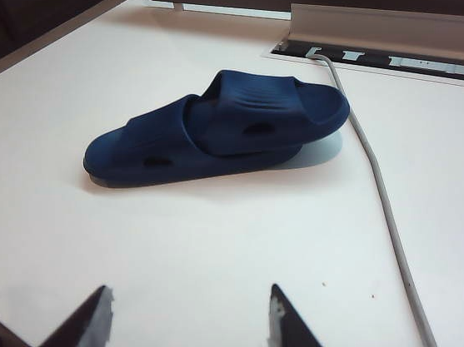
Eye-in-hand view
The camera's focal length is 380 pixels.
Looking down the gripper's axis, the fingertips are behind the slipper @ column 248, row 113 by 308mm.
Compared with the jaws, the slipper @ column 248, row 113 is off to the right.
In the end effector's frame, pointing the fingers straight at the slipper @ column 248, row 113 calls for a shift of 27mm to the right and 103mm down.
